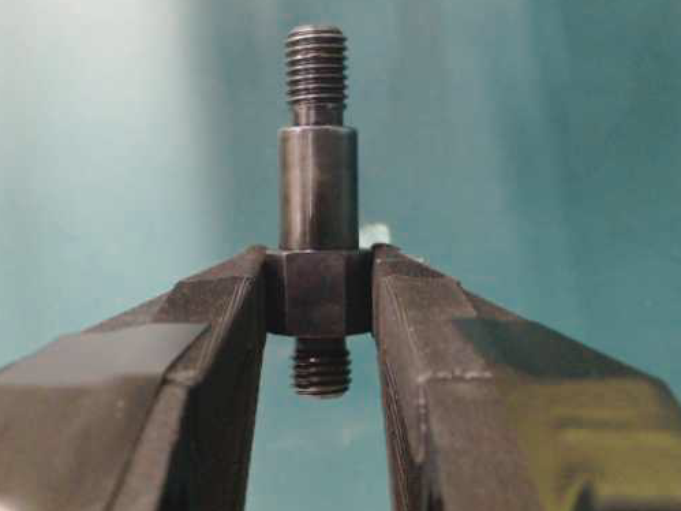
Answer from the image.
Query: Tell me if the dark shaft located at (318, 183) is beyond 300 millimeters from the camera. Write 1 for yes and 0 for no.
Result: 0
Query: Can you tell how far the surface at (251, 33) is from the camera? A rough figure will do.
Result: Roughly 246 millimeters.
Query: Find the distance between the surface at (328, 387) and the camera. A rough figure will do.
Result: Roughly 154 millimeters.
